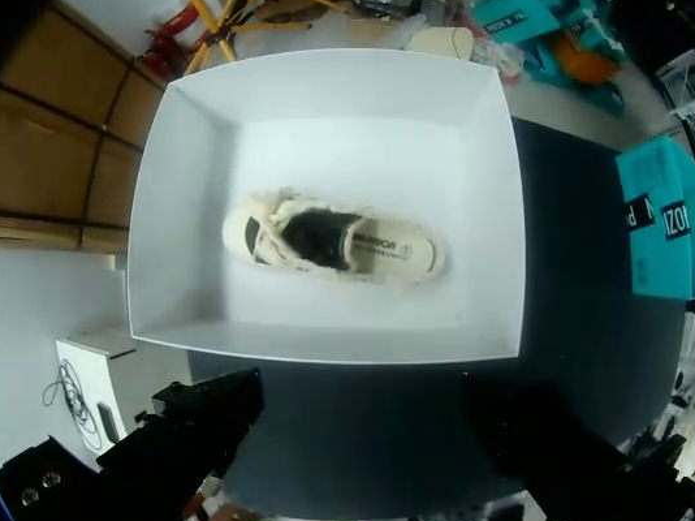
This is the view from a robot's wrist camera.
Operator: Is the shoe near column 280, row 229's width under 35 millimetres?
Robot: No
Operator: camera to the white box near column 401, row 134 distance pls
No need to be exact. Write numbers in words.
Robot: Three hundred forty-two millimetres
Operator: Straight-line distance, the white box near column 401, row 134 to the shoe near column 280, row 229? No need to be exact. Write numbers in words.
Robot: Two hundred fourteen millimetres
